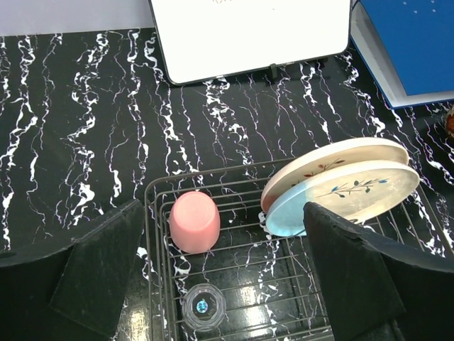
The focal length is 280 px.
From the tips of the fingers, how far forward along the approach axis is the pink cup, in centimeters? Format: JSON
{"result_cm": 9.4}
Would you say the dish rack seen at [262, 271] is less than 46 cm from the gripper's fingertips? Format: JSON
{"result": true}
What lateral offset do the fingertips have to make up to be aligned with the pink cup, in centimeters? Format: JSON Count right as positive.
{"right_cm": -4.0}
